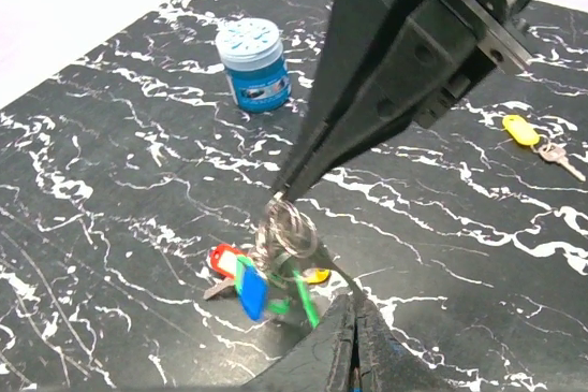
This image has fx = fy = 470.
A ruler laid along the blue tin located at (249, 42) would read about 0.09 metres.
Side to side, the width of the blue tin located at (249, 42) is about 0.06 metres.
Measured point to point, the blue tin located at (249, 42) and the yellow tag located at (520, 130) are 0.28 metres apart.
